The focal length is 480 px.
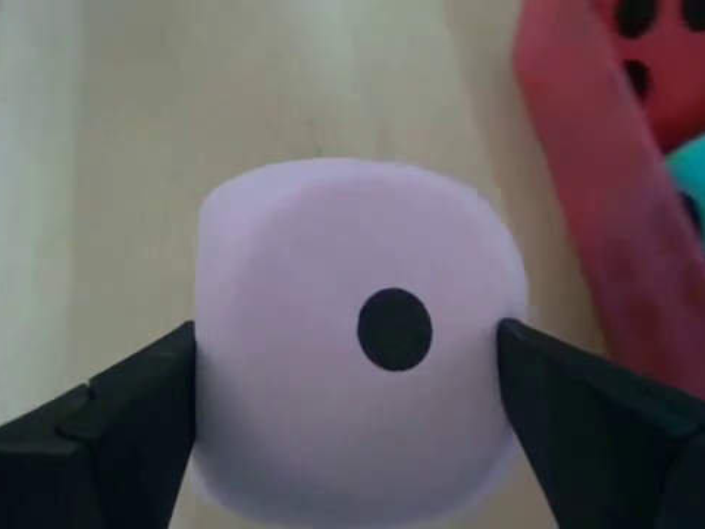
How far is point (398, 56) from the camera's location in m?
0.226

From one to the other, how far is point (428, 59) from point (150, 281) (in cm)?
16.1

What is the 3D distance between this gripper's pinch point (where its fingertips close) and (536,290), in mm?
105

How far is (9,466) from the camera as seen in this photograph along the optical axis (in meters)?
0.043

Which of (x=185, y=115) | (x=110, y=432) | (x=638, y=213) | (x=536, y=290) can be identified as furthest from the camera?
(x=185, y=115)

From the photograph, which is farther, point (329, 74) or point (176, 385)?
point (329, 74)

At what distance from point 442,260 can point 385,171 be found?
2.3 cm

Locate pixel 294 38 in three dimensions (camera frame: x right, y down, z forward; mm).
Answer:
(-29, -111, 231)

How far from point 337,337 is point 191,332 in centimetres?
3.0

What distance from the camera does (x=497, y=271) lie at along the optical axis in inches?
4.16

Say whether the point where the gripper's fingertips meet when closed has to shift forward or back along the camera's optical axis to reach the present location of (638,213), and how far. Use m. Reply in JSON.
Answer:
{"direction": "forward", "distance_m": 0.035}

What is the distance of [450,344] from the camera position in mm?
100

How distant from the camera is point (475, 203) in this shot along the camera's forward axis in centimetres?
10.9

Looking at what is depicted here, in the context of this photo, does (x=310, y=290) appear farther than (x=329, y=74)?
No

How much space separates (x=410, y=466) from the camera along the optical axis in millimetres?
96

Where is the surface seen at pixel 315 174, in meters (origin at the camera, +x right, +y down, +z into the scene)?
(-0.008, -0.020, 0.103)

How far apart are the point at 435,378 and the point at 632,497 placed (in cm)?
3.7

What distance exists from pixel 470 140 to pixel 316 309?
144 millimetres

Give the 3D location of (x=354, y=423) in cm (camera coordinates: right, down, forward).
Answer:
(0.0, 3.1, 9.3)

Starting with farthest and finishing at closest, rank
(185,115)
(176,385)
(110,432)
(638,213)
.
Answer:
(185,115) > (638,213) > (176,385) > (110,432)

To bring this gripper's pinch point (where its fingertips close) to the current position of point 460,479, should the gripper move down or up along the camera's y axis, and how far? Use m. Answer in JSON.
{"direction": "down", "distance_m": 0.026}

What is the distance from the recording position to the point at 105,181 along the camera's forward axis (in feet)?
0.680

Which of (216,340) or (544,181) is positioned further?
(544,181)

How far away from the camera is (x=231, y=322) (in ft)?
0.296

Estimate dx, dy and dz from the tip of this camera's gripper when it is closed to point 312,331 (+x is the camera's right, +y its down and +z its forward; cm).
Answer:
(-0.9, -0.5, -1.7)

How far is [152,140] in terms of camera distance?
214 millimetres

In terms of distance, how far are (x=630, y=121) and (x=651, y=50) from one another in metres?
0.044
